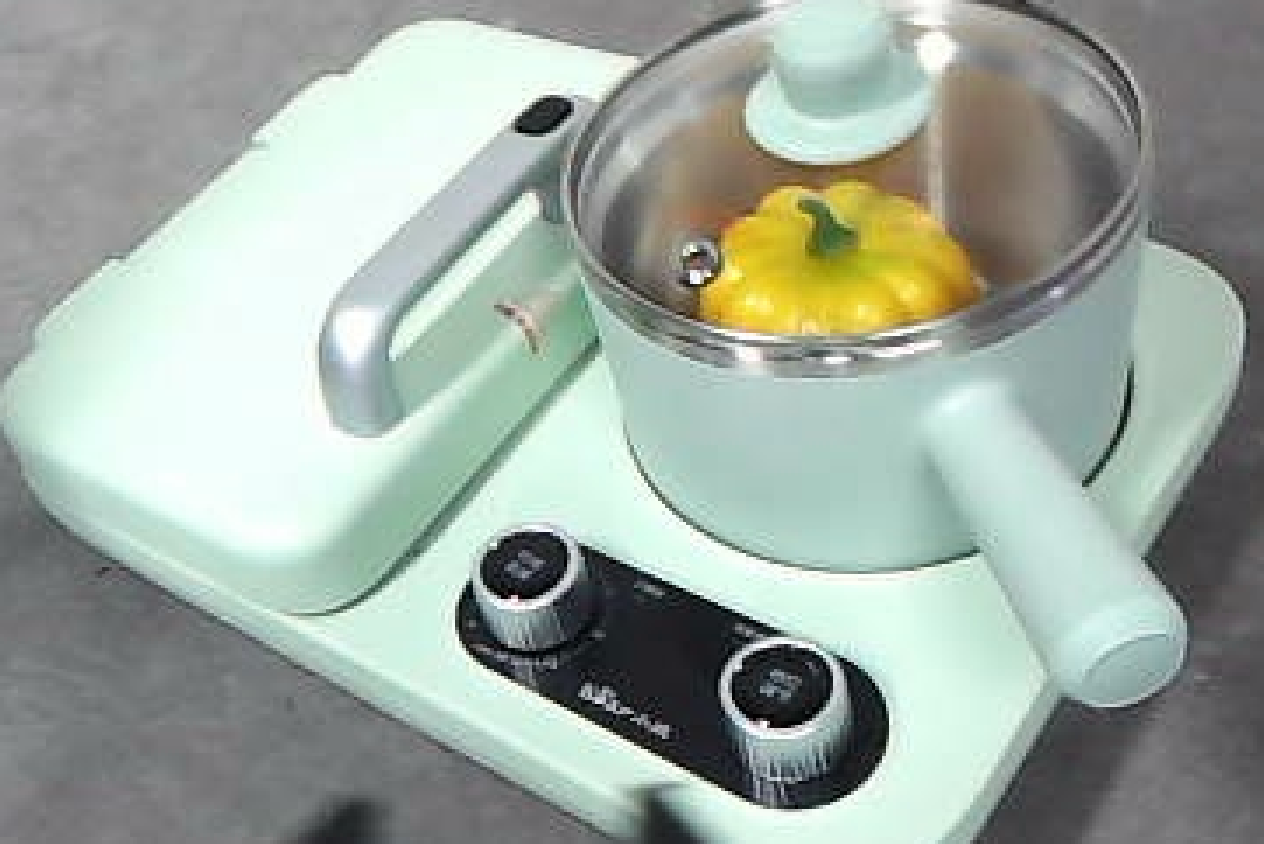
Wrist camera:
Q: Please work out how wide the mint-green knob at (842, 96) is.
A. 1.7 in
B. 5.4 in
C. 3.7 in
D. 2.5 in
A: A. 1.7 in
